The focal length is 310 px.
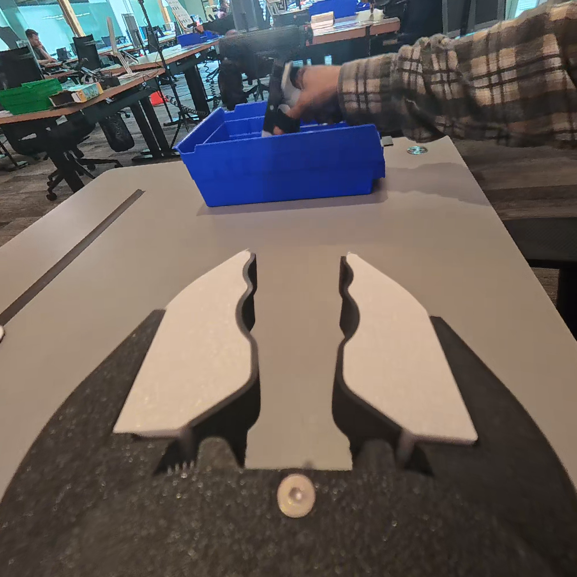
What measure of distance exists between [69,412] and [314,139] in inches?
16.14

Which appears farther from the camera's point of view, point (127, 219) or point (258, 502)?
point (127, 219)

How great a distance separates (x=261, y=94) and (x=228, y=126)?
3.85 meters

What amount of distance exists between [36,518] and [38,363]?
348 millimetres

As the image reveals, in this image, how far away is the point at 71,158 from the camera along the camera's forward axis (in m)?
2.60

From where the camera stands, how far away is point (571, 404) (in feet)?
0.68

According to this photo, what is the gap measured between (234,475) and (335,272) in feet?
1.00

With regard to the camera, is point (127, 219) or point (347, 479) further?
point (127, 219)

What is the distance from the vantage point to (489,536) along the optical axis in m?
0.04

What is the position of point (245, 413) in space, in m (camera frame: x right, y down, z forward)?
(-0.010, 0.029, 0.074)

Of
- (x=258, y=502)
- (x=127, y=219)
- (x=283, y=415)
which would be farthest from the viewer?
(x=127, y=219)

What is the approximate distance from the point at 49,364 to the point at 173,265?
164 mm

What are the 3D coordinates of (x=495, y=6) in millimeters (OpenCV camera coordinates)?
(829, -1131, 1189)

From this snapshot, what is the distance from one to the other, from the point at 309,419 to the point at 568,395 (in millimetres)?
181

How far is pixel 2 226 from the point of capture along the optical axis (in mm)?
2538

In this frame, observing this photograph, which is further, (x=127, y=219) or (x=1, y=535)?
(x=127, y=219)

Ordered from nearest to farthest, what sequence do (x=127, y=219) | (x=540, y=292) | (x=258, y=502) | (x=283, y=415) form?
(x=258, y=502), (x=283, y=415), (x=540, y=292), (x=127, y=219)

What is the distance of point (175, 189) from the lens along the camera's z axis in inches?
23.57

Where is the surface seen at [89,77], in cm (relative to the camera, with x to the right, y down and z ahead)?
(-154.0, -164.3, 244.8)

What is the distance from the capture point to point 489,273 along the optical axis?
1.001 feet

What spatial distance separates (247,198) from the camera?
1.617 feet

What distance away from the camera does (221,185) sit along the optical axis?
48.1 centimetres

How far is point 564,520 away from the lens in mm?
50
